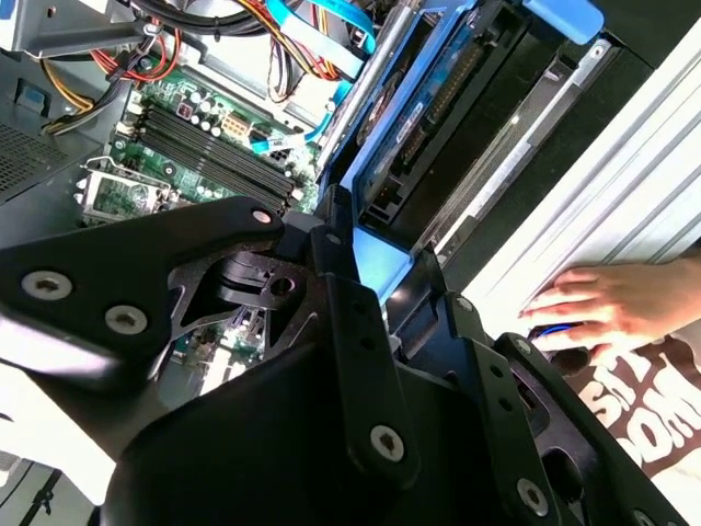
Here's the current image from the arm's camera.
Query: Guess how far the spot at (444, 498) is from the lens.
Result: Close to 68 mm.
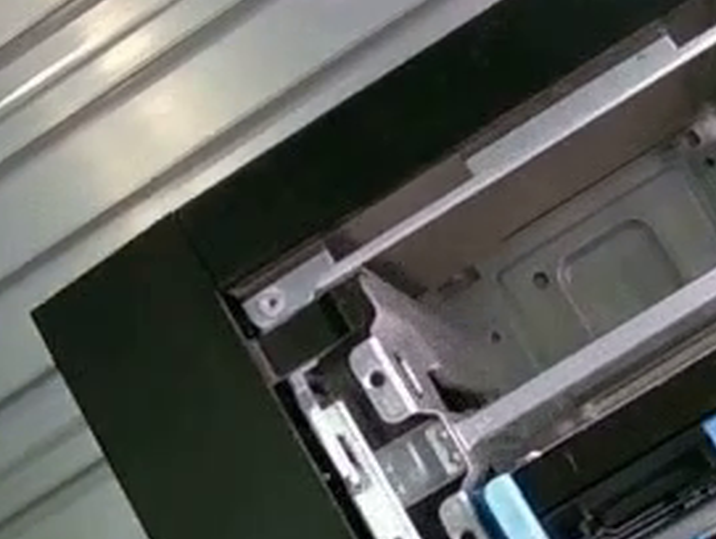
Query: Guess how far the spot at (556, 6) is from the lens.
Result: Close to 193 mm.
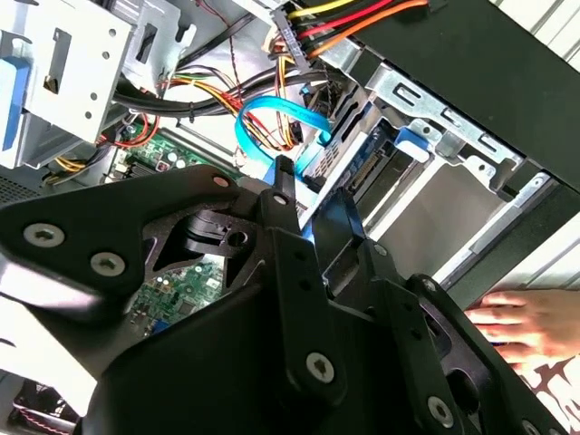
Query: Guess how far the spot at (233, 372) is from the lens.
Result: Close to 66 mm.
